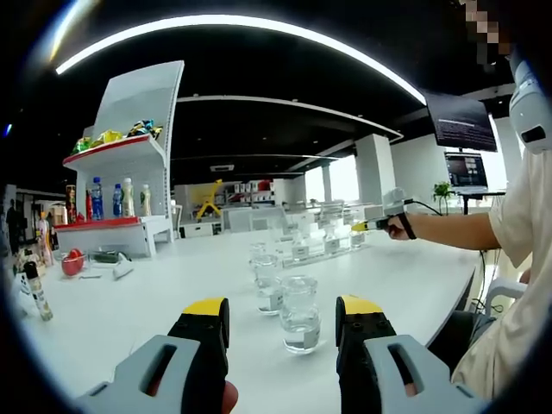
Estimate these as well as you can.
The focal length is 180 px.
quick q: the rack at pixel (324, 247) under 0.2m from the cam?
No
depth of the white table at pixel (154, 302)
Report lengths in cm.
26.5cm
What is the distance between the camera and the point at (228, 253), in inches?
26.9in
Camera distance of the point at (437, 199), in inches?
84.1in
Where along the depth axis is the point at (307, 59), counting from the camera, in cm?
192.7cm
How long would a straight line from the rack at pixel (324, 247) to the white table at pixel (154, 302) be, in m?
0.469m
